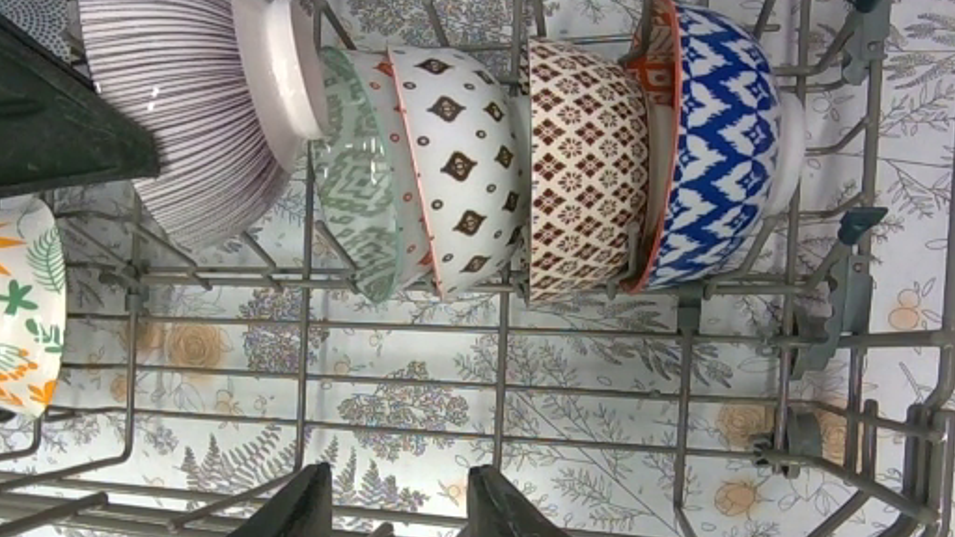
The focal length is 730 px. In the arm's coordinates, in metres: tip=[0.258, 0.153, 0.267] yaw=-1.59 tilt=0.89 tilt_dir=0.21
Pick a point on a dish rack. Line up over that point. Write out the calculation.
Dish rack: at (799, 314)
Where the gripper would land: (531, 398)
Gap right in the picture ≈ 0.130 m
Gap up in the picture ≈ 0.044 m
Picture right, in the arm's axes = (cos(yaw), sin(yaw)) = (cos(-1.59), sin(-1.59)) = (-0.019, -1.000)
Picture up, in the arm's axes = (-sin(yaw), cos(yaw)) = (1.000, -0.019)
Move = gap right × picture right + gap up × picture up = 0.130 × (-0.019, -1.000) + 0.044 × (1.000, -0.019) = (0.042, -0.131) m
New position = tip + move = (0.258, 0.153) + (0.042, -0.131) = (0.300, 0.022) m
Length of the move = √(0.042² + (-0.131)²) = 0.138 m
Already lined up (within 0.02 m)? 0.138 ≥ 0.02, so no
